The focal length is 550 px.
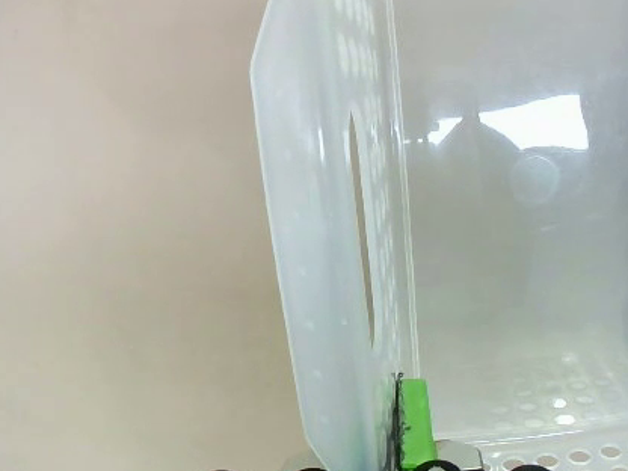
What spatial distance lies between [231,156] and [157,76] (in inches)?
1.76

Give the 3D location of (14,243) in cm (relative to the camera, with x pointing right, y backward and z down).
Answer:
(-15.6, -25.5, 0.3)

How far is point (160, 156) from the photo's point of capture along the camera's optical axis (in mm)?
216

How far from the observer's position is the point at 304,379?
98 millimetres

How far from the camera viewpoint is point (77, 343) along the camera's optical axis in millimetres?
263

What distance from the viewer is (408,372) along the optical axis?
20.7 cm

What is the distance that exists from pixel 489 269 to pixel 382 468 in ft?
0.36

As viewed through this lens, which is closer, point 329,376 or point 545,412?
point 329,376

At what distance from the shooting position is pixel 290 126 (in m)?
0.09

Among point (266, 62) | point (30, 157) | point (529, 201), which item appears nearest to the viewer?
point (266, 62)

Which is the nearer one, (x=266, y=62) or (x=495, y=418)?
(x=266, y=62)

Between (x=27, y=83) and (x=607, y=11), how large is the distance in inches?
9.64

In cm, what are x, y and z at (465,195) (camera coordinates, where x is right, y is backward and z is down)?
(5.5, -19.2, -1.5)

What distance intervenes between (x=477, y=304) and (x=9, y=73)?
234 mm

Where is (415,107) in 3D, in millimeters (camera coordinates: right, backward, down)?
(35, -186, -45)

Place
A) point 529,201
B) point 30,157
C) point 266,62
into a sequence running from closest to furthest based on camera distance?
point 266,62 → point 529,201 → point 30,157

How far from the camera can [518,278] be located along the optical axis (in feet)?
0.65

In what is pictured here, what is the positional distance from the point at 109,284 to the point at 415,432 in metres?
0.18

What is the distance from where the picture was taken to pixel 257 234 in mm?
215

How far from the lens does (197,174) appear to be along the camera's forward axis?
0.702 ft

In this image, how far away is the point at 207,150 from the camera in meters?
0.21

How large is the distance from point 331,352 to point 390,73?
0.389 ft
